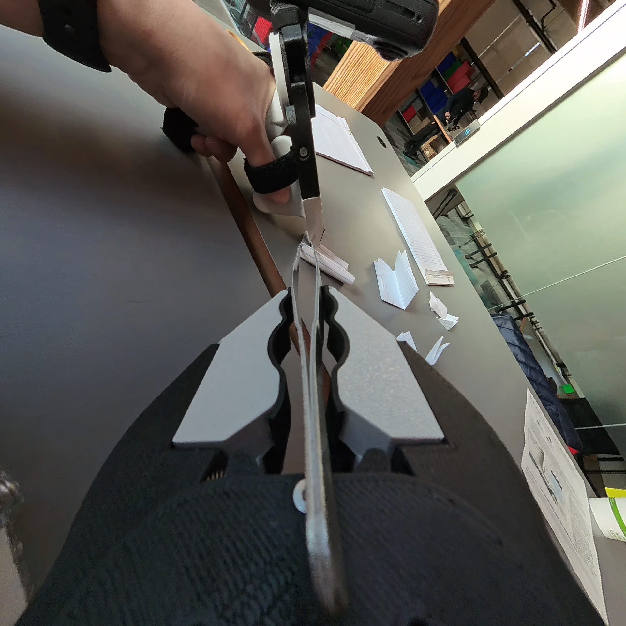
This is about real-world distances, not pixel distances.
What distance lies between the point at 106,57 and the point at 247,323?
0.574ft

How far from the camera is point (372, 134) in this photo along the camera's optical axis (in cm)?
62.0

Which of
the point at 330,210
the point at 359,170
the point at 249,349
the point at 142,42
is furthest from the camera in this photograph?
the point at 359,170

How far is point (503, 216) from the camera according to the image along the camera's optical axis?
1743 mm

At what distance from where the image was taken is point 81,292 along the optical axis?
0.440ft

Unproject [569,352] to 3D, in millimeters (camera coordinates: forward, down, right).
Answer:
(1676, 253, 1639)

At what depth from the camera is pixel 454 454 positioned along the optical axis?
0.199 ft

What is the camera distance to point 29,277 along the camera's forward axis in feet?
0.406

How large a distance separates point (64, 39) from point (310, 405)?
211 mm

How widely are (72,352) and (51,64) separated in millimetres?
200

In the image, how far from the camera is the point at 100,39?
0.136 metres

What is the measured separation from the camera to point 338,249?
31.1cm

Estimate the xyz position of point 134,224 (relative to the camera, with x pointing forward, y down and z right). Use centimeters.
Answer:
(16.7, -5.6, -11.3)

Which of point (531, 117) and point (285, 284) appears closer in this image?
point (285, 284)

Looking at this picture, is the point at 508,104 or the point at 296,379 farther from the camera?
the point at 508,104

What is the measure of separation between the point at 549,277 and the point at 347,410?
2.192 metres

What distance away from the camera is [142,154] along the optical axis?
0.630 ft

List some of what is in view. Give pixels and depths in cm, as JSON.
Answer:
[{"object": "half-open folded sheet", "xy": [394, 281], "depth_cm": 36.7}, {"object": "lined notepad", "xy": [415, 233], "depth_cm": 50.0}]
